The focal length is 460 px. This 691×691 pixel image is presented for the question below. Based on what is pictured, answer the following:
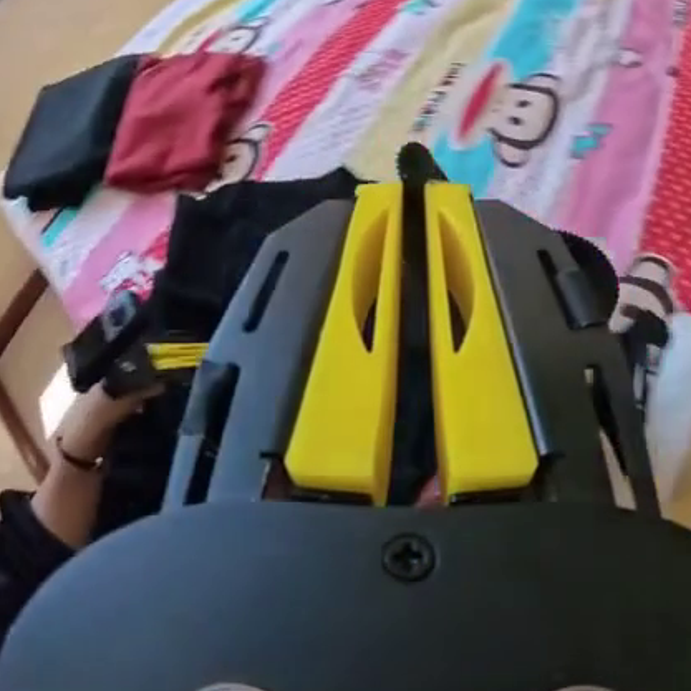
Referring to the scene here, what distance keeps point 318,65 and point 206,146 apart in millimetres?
293

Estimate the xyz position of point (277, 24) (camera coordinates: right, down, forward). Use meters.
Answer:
(-0.188, -0.743, 0.923)

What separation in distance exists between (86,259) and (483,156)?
0.749m

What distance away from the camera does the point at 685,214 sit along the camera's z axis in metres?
0.526

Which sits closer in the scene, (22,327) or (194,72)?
(194,72)

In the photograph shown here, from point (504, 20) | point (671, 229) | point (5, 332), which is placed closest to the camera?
point (671, 229)

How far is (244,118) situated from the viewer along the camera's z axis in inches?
32.89

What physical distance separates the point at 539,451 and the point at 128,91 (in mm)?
1111

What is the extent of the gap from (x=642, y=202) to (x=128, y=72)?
108.7cm

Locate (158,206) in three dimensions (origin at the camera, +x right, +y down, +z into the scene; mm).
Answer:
(-356, -239, 812)

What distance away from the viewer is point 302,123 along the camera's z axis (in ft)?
2.574

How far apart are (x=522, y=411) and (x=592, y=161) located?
69.2 cm

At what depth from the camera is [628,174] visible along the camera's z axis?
574 millimetres

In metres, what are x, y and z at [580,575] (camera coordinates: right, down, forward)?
(0.026, 0.029, 0.049)

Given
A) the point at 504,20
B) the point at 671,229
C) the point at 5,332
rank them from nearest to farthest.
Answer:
1. the point at 671,229
2. the point at 504,20
3. the point at 5,332

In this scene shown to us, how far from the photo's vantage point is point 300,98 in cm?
80.8

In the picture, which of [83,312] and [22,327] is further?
[22,327]

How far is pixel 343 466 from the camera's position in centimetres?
6.9

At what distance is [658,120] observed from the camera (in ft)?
1.900

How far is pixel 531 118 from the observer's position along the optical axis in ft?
2.143

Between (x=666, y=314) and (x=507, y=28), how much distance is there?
635 mm

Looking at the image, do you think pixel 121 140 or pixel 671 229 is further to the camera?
pixel 121 140

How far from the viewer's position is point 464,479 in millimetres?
67
